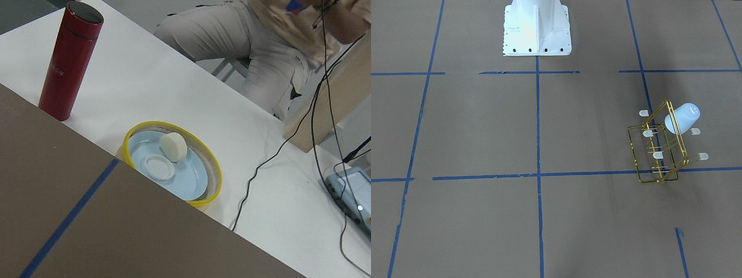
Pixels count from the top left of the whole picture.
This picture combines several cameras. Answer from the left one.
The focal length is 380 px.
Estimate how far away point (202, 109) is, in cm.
105.7
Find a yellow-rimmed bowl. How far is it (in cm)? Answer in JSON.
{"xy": [197, 196], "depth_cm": 76.0}
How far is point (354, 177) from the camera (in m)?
1.16
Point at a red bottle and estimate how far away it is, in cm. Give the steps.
Location: (73, 61)
Edge pixels: (52, 55), (86, 67)
Size in pixels = sqrt((86 - 52)**2 + (67 - 55)**2) = 36 px
True size ~ 6.1 cm
Distance = focal length * true size / size in pixels = 380 * 6.1 / 36 = 64.4 cm
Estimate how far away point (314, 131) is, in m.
1.12
